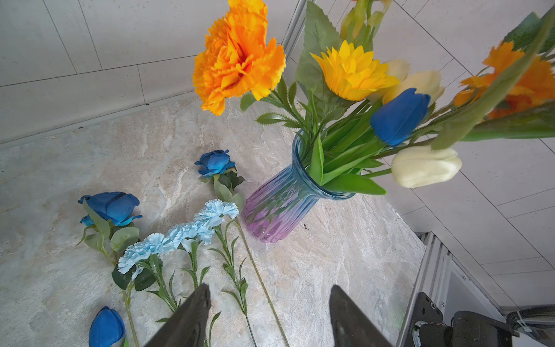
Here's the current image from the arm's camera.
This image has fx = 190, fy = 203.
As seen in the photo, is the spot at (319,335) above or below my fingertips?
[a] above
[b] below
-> [b] below
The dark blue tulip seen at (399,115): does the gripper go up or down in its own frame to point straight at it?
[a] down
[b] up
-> [b] up
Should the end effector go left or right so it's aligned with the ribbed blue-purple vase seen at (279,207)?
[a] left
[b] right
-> [b] right
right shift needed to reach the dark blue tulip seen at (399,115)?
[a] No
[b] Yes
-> [b] Yes
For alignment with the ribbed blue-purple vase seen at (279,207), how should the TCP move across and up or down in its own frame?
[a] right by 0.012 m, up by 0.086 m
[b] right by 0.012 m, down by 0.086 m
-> [b] right by 0.012 m, down by 0.086 m
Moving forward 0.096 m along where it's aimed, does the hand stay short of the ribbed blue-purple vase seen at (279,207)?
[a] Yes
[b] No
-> [a] Yes
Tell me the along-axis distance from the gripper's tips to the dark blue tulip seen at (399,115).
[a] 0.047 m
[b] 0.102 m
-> [b] 0.102 m
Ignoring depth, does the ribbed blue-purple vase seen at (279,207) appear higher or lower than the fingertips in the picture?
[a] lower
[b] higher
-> [b] higher
